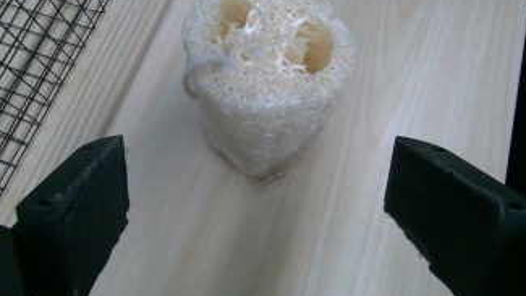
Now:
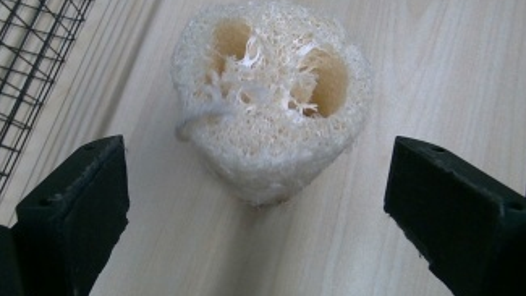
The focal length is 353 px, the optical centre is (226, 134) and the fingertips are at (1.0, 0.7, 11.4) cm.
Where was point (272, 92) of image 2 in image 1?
[267, 52]
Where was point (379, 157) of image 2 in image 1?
[369, 141]
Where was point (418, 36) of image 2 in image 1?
[406, 34]
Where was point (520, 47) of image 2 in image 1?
[500, 47]
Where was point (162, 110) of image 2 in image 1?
[171, 92]
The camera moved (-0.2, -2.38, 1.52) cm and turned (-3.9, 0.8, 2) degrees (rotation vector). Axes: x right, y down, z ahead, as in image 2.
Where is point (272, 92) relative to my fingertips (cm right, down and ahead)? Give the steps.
Same point in image 1: (267, 52)
Lens distortion: small
Corrected for the turn = (267, 52) rotated by (3.9, -0.8, -2) degrees = (259, 25)
Disparity in y = 25 - 92 = -67 px
Pixels from centre = 25 - 134 = -109 px
Depth = (focal length · move down - pixels from centre · move ahead) / disparity = (353 · (-2.38) - (-109) · 1.52) / (-67) = (-840.14 - (-165.68)) / (-67) = -674.46 / (-67) = 10.1 cm
Right of the camera = (x - centre x) · depth / focal length = (272 - 226) · 10.1 / 353 = 1.3 cm
Down from the camera = (y - centre y) · depth / focal length = (92 - 134) · 10.1 / 353 = -1.2 cm
Offset = (right, down, depth) - fingertips = (1.3, -1.2, 10.1) - (1.0, 0.7, 11.4) = (0.3, -1.9, -1.3) cm
Would closing now pinch that exact spot? no
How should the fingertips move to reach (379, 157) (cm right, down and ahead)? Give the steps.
Same point in image 1: (369, 141)
Lens distortion: small
Corrected for the turn = (369, 141) rotated by (3.9, -0.8, -2) degrees = (363, 112)
Disparity in y = 112 - 157 = -45 px
Pixels from centre = 112 - 134 = -22 px
Depth = (focal length · move down - pixels from centre · move ahead) / disparity = (353 · (-2.38) - (-22) · 1.52) / (-45) = (-840.14 - (-33.44)) / (-45) = -806.7 / (-45) = 17.9 cm
Right of the camera = (x - centre x) · depth / focal length = (379 - 226) · 17.9 / 353 = 7.8 cm
Down from the camera = (y - centre y) · depth / focal length = (157 - 134) · 17.9 / 353 = 1.2 cm
Offset = (right, down, depth) - fingertips = (7.8, 1.2, 17.9) - (1.0, 0.7, 11.4) = (6.8, 0.5, 6.5) cm
Would closing now pinch that exact spot? no
